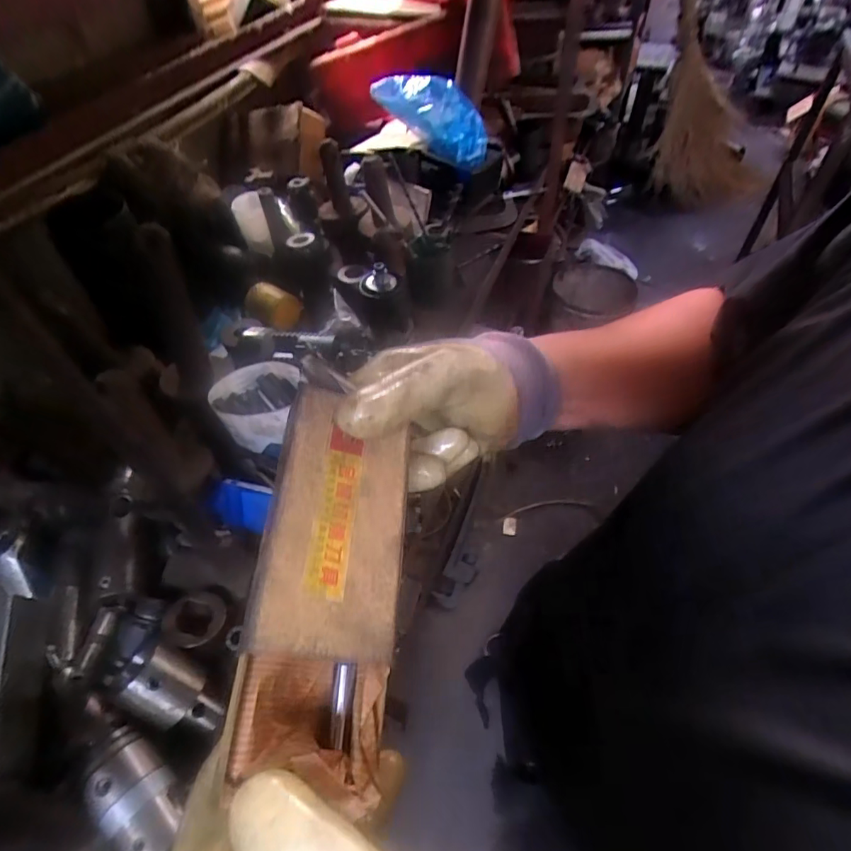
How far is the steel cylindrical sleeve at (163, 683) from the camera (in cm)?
48.6
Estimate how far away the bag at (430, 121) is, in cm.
96.0
